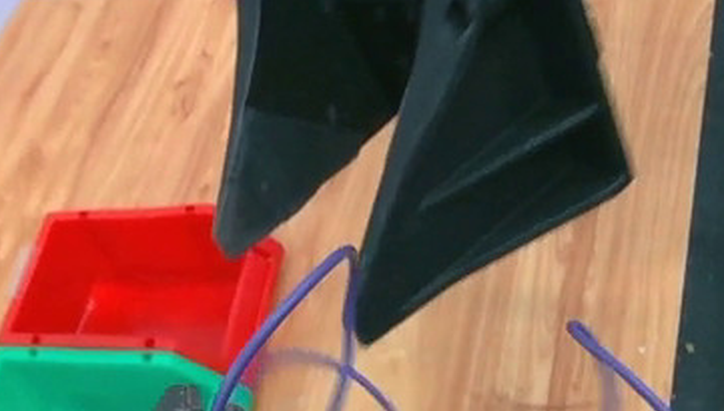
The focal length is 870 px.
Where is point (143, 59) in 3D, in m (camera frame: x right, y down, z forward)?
(-0.219, -0.146, 0.860)

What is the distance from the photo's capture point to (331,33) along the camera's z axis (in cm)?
28.8

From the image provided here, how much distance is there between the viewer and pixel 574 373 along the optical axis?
0.57 m

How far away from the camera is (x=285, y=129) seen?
0.930 feet

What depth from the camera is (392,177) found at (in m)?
0.21

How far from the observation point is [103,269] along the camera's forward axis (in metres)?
0.67

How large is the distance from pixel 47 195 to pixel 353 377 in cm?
35.6

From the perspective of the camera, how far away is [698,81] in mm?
705

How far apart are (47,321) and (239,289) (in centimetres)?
15.4

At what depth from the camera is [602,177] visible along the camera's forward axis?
9.15 inches

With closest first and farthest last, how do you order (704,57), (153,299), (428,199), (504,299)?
1. (428,199)
2. (504,299)
3. (153,299)
4. (704,57)

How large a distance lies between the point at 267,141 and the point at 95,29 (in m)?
0.70

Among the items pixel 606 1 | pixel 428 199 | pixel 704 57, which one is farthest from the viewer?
pixel 606 1

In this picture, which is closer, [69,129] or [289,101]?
[289,101]

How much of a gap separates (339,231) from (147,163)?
205mm

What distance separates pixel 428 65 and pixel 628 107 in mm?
524

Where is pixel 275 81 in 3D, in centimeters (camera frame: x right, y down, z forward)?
(-2.8, -3.9, 27.8)

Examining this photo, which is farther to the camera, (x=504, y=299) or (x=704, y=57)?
(x=704, y=57)

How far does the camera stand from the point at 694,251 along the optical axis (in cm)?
62.0

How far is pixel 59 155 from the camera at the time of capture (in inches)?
31.43

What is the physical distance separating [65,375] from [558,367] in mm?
329

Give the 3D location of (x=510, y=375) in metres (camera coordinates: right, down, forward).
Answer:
(0.094, 0.112, 0.579)
